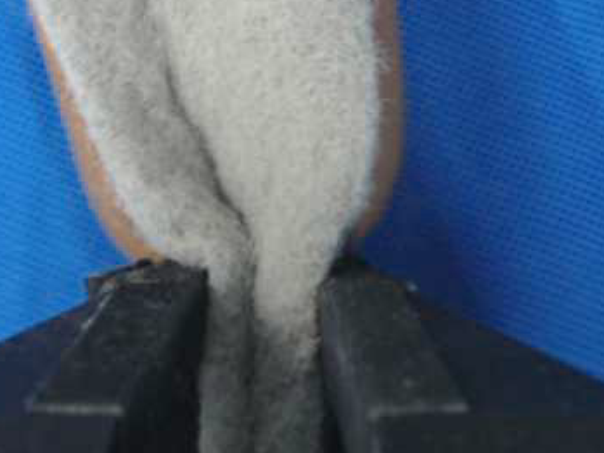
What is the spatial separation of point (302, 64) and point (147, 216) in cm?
2.9

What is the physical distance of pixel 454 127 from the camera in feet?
0.571

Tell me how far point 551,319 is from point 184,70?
0.065 m

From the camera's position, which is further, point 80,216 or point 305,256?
point 80,216

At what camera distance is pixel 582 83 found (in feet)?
0.574

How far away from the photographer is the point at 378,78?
0.504 ft

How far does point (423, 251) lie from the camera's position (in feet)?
0.560

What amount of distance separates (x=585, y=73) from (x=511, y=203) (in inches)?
0.94

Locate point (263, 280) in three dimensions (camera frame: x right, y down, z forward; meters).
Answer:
(-0.005, 0.007, 0.147)

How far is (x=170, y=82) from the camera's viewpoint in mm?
158

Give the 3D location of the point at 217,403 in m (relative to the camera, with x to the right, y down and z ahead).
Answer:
(-0.011, 0.024, 0.149)

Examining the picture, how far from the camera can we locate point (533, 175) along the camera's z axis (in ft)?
0.566

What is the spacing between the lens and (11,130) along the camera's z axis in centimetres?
17.4

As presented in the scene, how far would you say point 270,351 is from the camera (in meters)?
0.147

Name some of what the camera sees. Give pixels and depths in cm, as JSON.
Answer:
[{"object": "sponge", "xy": [222, 87], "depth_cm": 15.6}]

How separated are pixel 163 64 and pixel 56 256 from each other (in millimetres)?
35

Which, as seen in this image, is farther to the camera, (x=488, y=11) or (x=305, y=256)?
(x=488, y=11)
